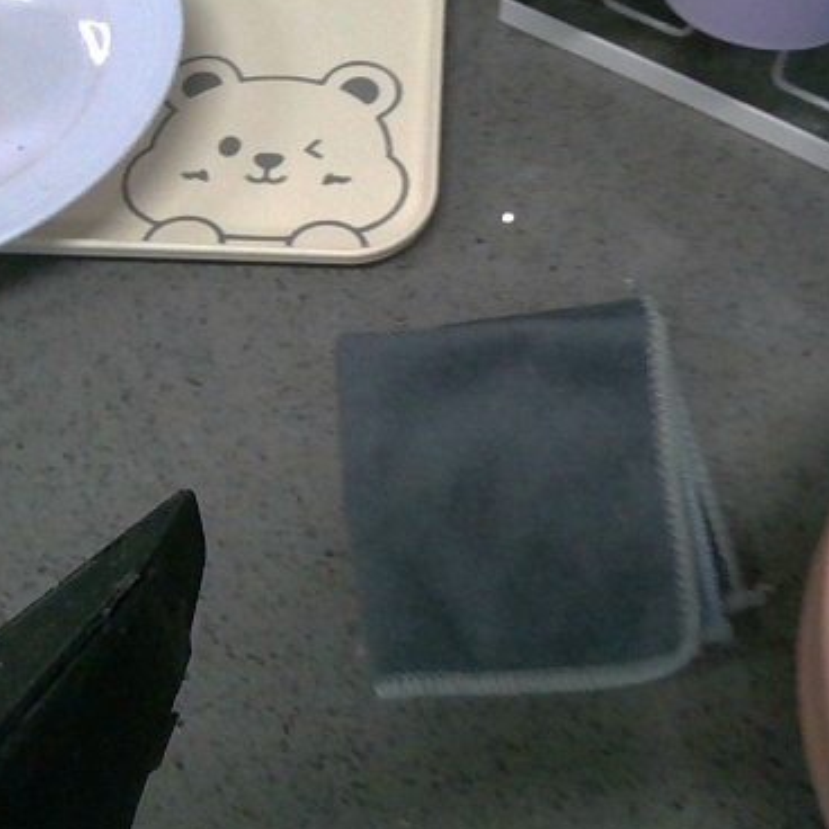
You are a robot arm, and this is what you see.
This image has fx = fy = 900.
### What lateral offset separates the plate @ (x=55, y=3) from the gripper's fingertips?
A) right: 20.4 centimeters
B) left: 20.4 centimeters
B

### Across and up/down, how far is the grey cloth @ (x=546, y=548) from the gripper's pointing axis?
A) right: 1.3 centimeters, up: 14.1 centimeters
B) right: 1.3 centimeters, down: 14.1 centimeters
B

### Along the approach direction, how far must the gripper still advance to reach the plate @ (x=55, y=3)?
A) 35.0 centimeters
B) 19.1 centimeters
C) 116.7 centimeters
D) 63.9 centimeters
A

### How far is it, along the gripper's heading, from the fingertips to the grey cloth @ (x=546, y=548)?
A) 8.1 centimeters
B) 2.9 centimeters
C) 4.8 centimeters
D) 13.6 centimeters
D

